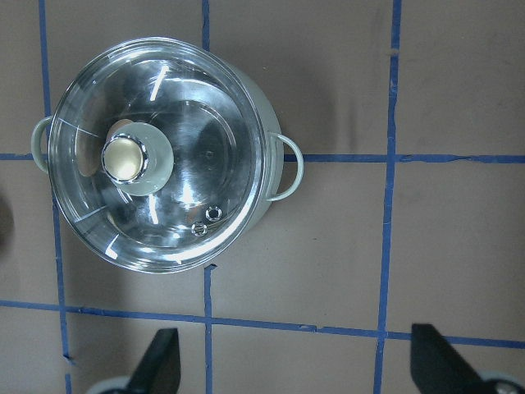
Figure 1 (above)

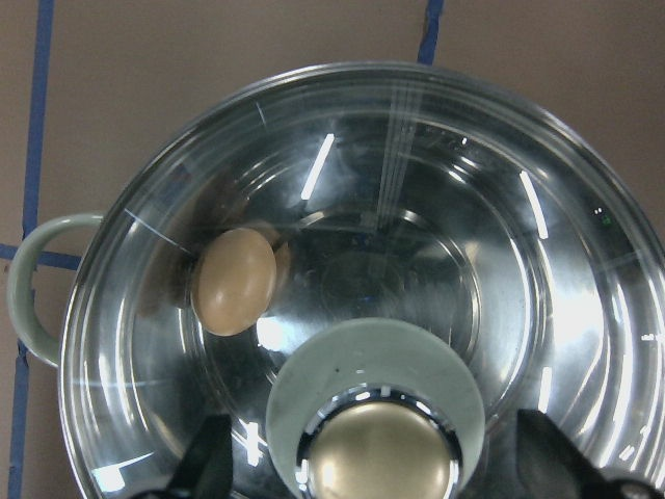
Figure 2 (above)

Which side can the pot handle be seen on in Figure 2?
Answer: left
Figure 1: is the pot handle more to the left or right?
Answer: left
